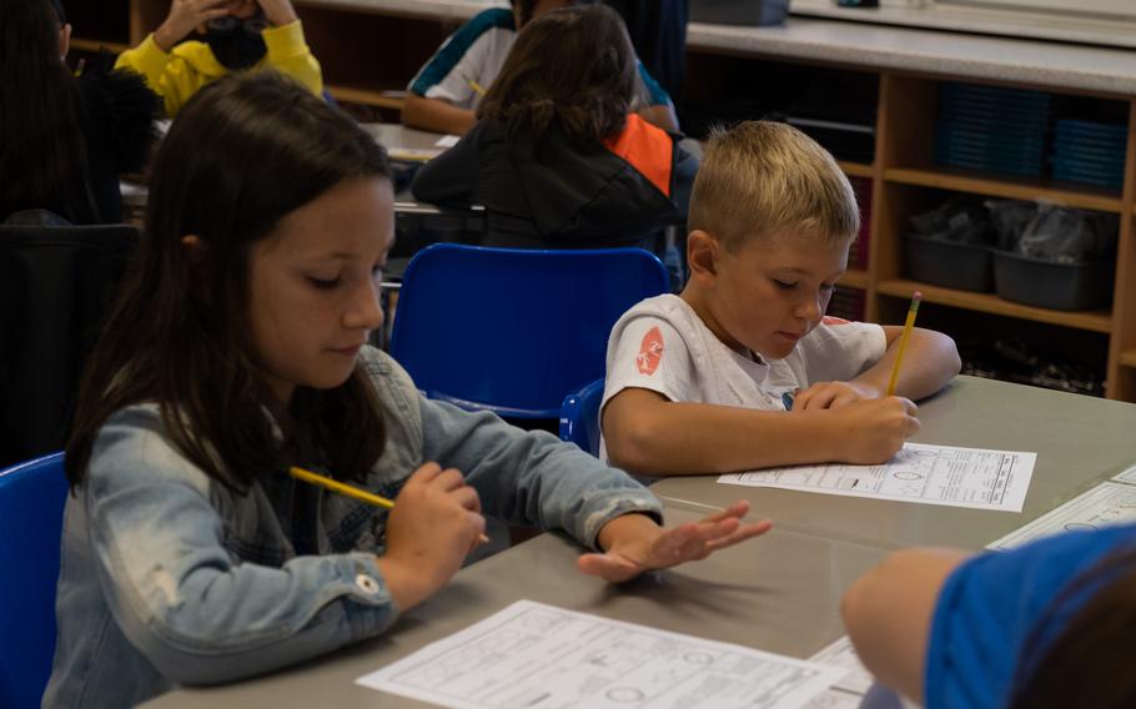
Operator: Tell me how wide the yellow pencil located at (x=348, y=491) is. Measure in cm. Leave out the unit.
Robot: 0.8
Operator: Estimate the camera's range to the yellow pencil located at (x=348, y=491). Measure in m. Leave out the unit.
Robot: 1.754
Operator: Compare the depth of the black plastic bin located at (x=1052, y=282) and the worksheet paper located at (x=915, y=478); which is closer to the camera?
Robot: worksheet paper
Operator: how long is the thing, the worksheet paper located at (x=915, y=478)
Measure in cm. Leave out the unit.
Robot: 27.0
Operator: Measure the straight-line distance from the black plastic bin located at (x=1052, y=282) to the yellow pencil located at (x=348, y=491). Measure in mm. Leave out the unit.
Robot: 2333
